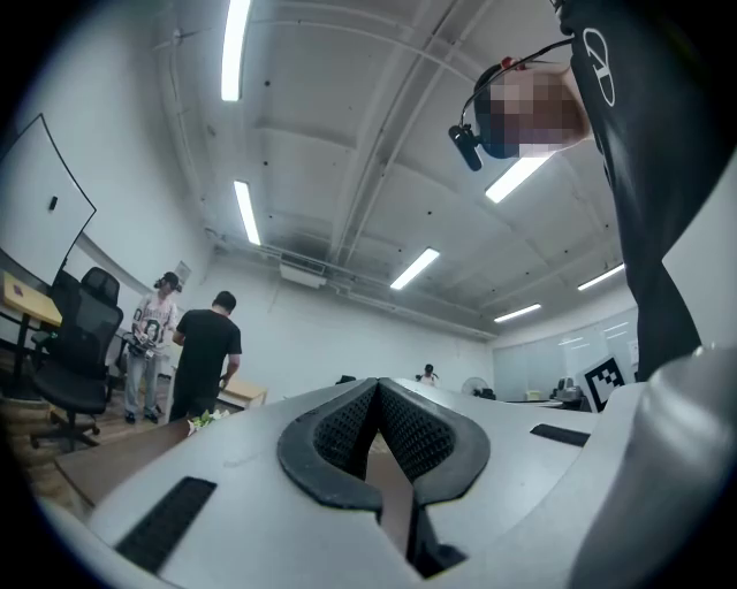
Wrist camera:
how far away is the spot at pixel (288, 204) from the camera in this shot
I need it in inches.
roughly 103.0 in
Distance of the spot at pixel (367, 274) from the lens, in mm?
roughly 4434 mm
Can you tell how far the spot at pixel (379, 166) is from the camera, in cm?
roughly 202.7 cm
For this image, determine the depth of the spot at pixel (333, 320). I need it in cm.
roughly 384.6 cm
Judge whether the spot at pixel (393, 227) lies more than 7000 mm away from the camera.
no
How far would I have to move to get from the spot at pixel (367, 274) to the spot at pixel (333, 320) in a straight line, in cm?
roughly 145.9 cm
